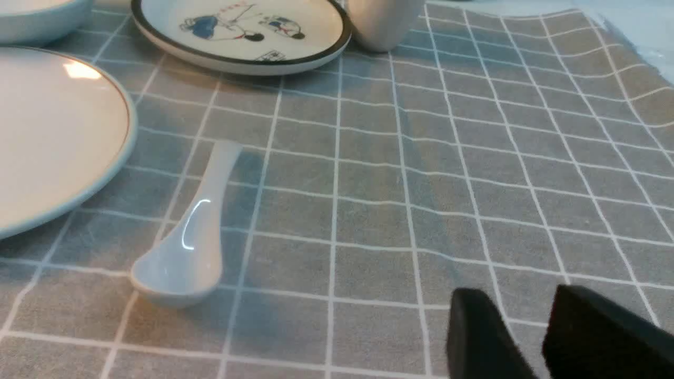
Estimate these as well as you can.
The spoon: more than 620 mm from the lens or not?

no

Can you measure the point at 139,357 to the point at 135,209?

92 mm

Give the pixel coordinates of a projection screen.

No projection screen in view, so I can't say.

Please tell me the depth of the point at 369,164 as seen from the camera.

337 mm

